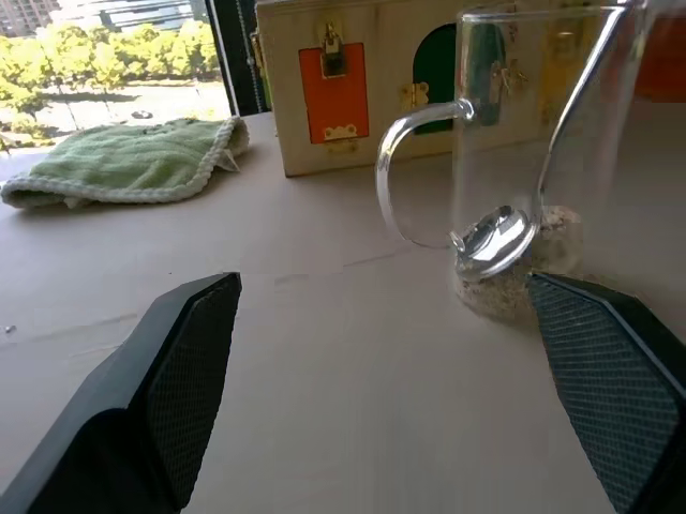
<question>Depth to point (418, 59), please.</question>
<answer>Maybe 30.6 centimetres.</answer>
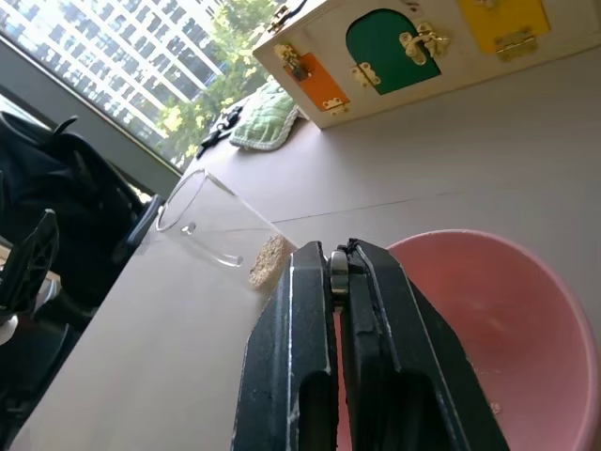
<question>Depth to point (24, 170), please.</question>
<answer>Maybe 77.2 centimetres.</answer>
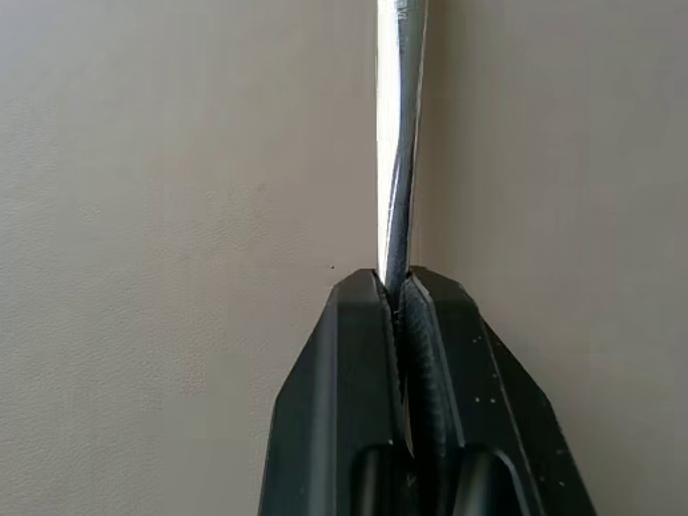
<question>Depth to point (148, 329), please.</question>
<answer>Maybe 10.1 centimetres.</answer>
